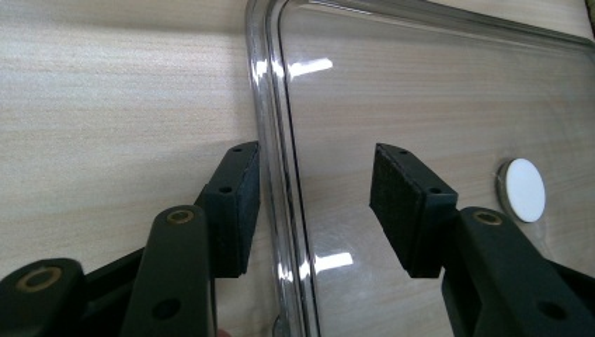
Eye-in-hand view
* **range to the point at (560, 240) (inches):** 7.6
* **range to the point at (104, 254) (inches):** 3.5
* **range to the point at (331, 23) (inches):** 5.5
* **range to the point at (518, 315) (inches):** 1.8
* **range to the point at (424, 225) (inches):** 2.8
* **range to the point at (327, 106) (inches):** 5.2
